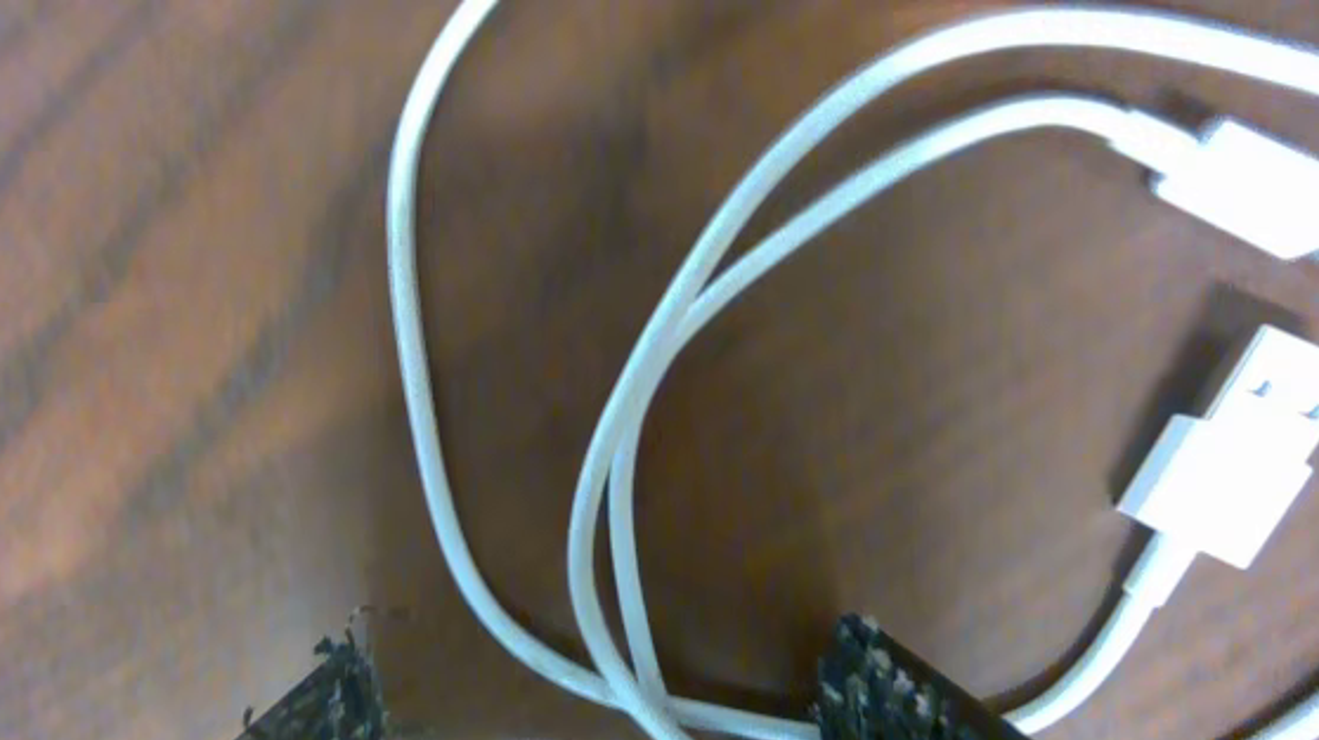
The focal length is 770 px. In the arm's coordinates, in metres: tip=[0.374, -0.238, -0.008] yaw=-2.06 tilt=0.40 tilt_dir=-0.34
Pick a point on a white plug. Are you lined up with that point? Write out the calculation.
White plug: pixel (1223, 474)
Spot straight below the gripper: (583, 695)
Gap right in the image ≈ 0.076 m
Gap up in the image ≈ 0.029 m
Image right, in the arm's axes = (cos(yaw), sin(yaw)) = (cos(-2.06), sin(-2.06)) = (-0.470, -0.883)
Image up, in the arm's axes = (-sin(yaw), cos(yaw)) = (0.883, -0.470)
Move = gap right × image right + gap up × image up = 0.076 × (-0.470, -0.883) + 0.029 × (0.883, -0.470) = (-0.010, -0.081) m
Goal = tip + move = (0.374, -0.238) + (-0.010, -0.081) = (0.364, -0.319) m
Distance to move = √((-0.010)² + (-0.081)²) = 0.082 m
Lined up (within 0.02 m)? 0.082 ≥ 0.02, so no
